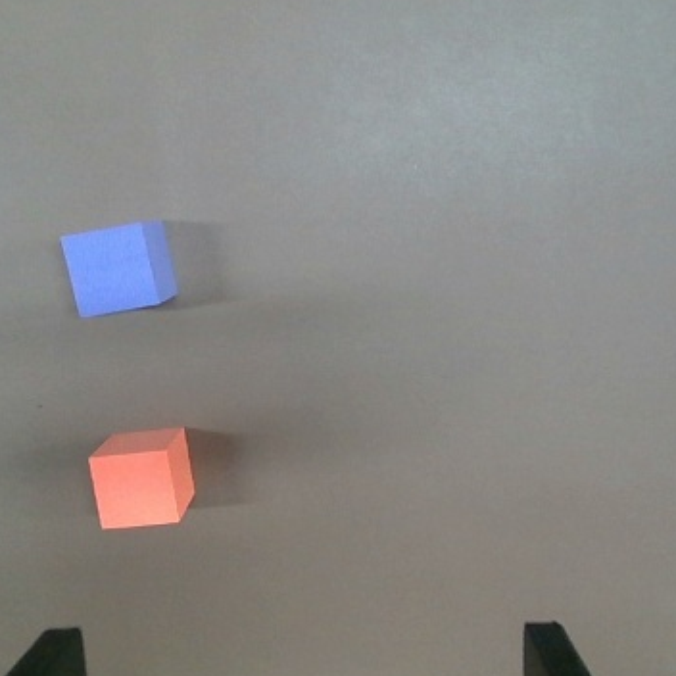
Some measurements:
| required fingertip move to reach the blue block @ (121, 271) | 152 mm left, then 84 mm up, then 380 mm forward |
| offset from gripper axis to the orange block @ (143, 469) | 150 mm left, then 68 mm down |
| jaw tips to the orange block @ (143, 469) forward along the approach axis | 409 mm |
